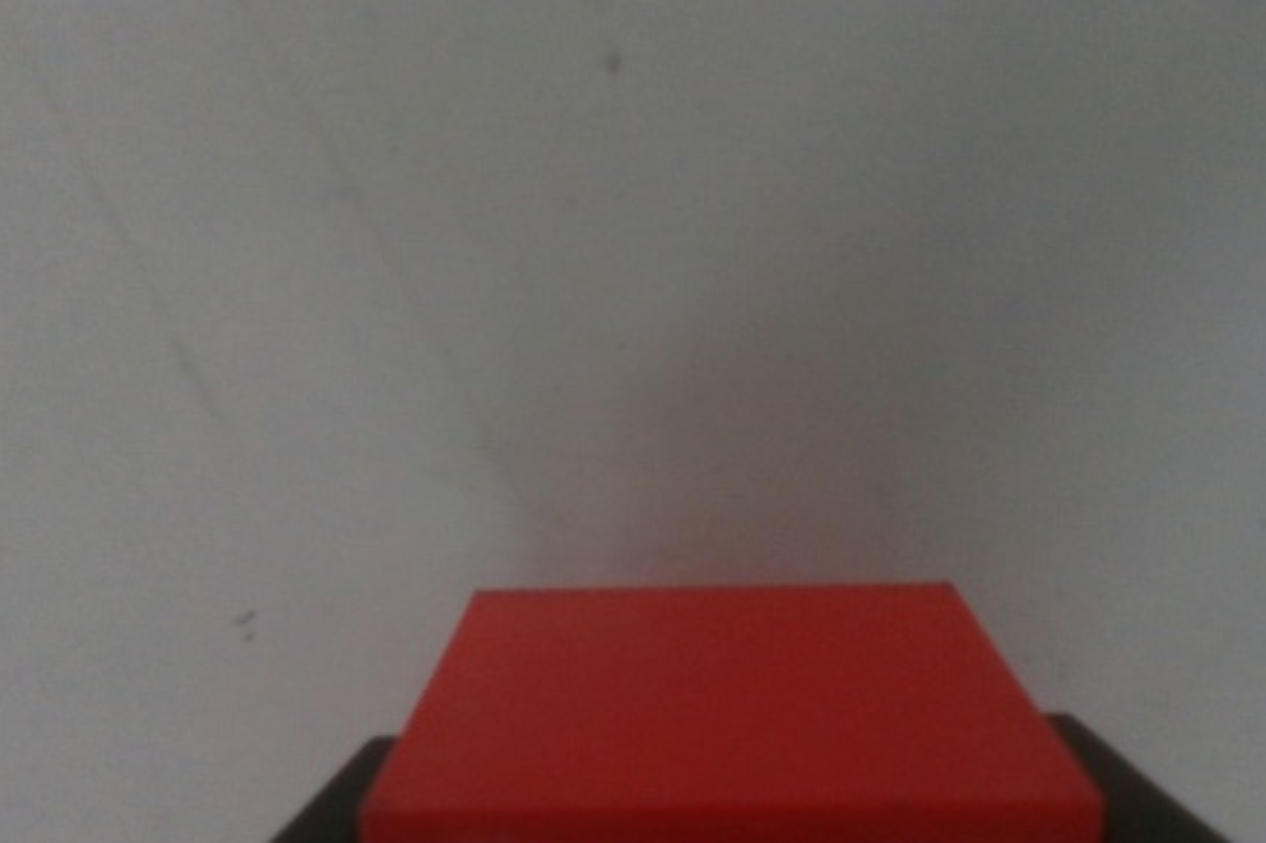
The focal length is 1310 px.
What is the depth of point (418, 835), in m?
0.094
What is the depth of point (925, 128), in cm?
15.9
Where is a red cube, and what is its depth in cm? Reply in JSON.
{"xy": [734, 798], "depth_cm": 9.4}
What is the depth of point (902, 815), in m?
0.094
